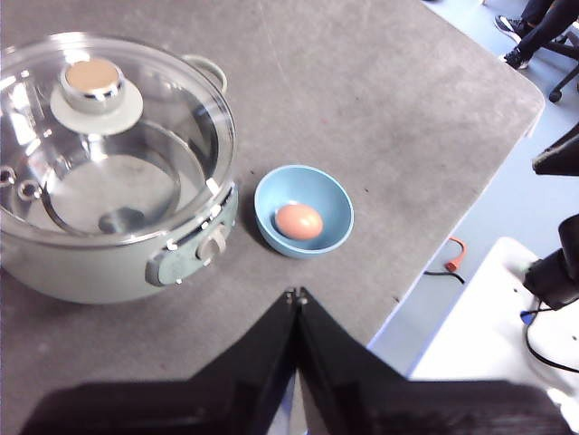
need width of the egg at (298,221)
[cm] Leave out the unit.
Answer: 5.9
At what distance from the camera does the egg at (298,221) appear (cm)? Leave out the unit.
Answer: 50.4
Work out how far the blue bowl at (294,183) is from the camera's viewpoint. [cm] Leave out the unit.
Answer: 52.4
